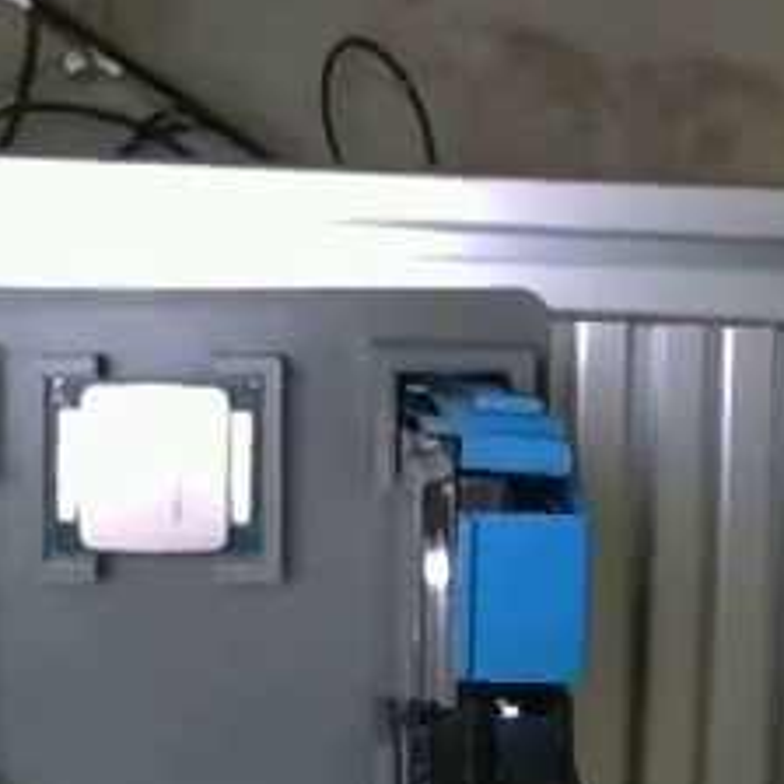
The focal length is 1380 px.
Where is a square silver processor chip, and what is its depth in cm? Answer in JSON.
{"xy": [155, 456], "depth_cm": 34.6}
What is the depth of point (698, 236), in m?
0.37
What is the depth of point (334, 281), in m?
0.37
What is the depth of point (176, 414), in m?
0.35
